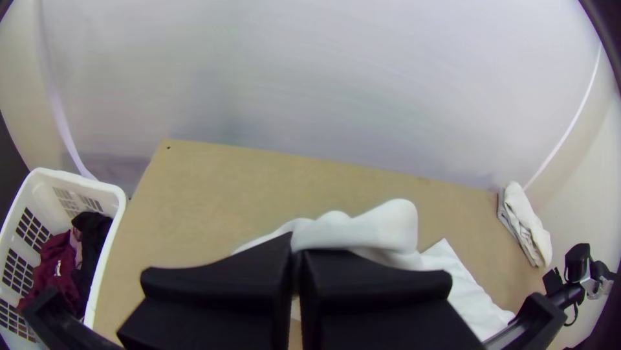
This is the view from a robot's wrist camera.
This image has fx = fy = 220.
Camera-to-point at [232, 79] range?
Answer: Roughly 40.7 centimetres.
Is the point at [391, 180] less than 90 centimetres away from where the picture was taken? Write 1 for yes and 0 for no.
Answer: 1
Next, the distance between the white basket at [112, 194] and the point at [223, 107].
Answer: Roughly 29.6 centimetres.
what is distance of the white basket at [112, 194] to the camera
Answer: Roughly 31.1 centimetres.
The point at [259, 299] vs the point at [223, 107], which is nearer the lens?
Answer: The point at [259, 299].
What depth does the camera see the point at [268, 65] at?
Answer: Roughly 39.2 centimetres.
